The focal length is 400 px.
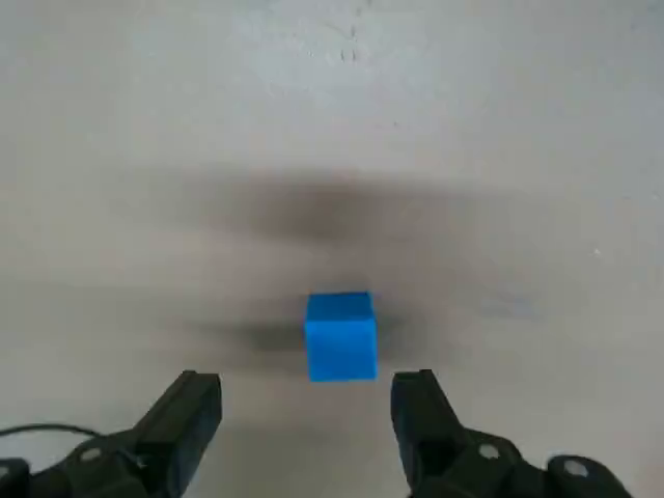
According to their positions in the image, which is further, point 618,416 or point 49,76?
point 618,416

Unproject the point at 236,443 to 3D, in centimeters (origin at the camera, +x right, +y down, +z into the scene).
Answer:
(-6.4, 12.3, 25.8)

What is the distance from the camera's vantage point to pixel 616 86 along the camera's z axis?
0.642 ft

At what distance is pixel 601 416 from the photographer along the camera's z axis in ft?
0.834

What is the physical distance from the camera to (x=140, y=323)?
23.2 centimetres

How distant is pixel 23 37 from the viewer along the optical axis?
188mm

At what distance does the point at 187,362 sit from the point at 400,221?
15.1cm

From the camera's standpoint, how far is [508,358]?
241mm

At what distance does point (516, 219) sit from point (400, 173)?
6.8cm

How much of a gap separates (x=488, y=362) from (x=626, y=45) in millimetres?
180

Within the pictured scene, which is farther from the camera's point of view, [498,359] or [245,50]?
[498,359]

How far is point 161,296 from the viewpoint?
0.746 ft

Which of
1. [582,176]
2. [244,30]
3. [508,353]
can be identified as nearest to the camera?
[244,30]

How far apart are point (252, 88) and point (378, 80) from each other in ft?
0.201

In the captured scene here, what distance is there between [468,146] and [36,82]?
21.5cm

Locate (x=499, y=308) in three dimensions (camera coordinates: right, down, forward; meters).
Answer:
(0.095, 0.032, 0.231)

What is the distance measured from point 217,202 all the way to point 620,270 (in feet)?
0.745

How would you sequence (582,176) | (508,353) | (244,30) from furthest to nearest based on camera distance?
(508,353)
(582,176)
(244,30)

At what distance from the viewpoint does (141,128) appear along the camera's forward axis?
0.200m

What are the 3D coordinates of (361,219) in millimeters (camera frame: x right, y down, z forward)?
(14, -18, 215)

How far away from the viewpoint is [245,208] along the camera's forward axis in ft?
0.699

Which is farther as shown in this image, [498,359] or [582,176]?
[498,359]

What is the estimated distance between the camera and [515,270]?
22.4 cm
